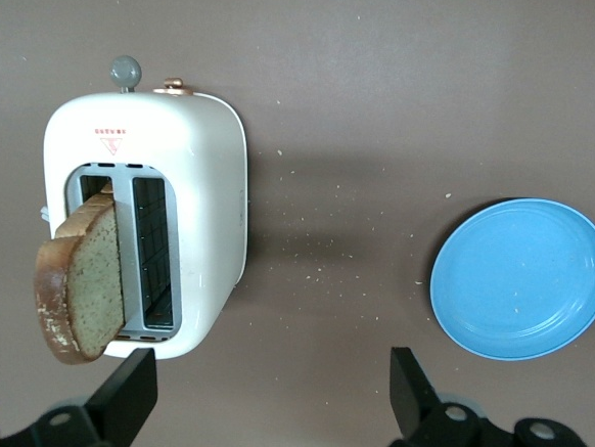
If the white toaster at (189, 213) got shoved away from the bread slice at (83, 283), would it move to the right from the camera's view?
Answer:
Yes.
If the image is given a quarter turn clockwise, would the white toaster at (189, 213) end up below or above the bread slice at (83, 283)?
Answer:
Below.
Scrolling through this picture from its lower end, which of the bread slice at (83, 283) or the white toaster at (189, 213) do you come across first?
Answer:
The bread slice.
